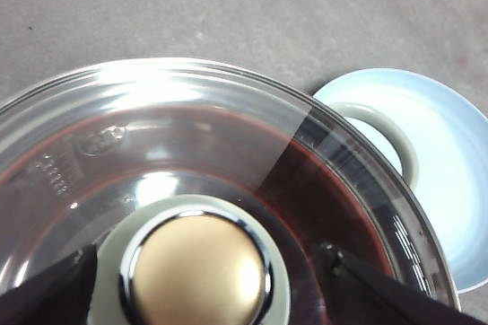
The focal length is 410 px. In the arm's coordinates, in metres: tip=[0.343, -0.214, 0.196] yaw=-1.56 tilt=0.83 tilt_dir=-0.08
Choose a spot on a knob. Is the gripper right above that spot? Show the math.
Knob: at (198, 284)
Spot straight below the gripper: (207, 256)
Offset right in the picture ≈ -0.003 m
Offset up in the picture ≈ -0.011 m
Picture right, in the arm's axes = (cos(yaw), sin(yaw)) = (cos(-1.56), sin(-1.56)) = (0.011, -1.000)
Picture up, in the arm's axes = (-sin(yaw), cos(yaw)) = (1.000, 0.011)
Move = offset right * picture right + offset up * picture up = -0.003 * (0.011, -1.000) + (-0.011) * (1.000, 0.011) = (-0.011, 0.003) m
Target = tip + move = (0.343, -0.214) + (-0.011, 0.003) = (0.332, -0.211) m
Length of the move = sqrt((-0.011)^2 + 0.003^2) = 0.011 m
Lined up (within 0.02 m)? 0.011 < 0.02, so yes
